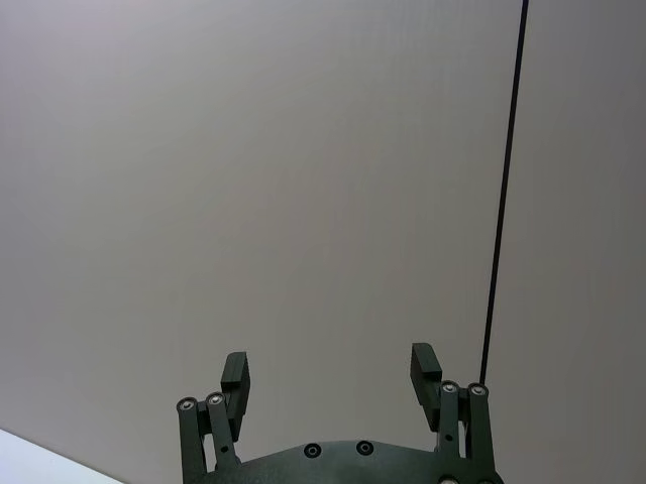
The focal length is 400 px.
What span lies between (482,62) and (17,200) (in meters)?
0.60

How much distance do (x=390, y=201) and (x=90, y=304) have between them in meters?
0.39

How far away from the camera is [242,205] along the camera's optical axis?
0.40m

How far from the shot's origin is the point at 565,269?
0.30 metres

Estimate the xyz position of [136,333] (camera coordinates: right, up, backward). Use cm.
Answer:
(-21.7, -10.7, -46.6)

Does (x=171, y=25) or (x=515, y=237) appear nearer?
(x=515, y=237)

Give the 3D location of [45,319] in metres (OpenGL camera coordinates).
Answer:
(-0.368, -0.103, -0.527)

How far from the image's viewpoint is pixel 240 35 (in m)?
0.40

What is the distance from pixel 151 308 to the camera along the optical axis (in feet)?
1.49

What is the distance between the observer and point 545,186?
303mm

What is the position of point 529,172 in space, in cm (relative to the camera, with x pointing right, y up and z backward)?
(16.2, 5.4, -30.7)

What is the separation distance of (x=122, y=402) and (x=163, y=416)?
0.207 feet

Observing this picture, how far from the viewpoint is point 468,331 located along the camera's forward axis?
329mm

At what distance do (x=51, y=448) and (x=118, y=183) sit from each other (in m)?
0.37

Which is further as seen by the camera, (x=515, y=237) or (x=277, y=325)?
(x=277, y=325)

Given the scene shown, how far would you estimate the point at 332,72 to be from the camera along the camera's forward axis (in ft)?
1.19

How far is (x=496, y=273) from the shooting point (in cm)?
31.9

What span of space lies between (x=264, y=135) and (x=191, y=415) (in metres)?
0.31

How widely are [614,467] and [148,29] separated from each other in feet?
1.97

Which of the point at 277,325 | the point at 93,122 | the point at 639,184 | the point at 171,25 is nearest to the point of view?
the point at 639,184

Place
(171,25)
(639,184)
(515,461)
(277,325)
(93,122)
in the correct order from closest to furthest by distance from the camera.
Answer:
(639,184), (515,461), (277,325), (171,25), (93,122)

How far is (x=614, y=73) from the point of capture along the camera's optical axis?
0.928 ft

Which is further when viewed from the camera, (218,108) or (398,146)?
(218,108)
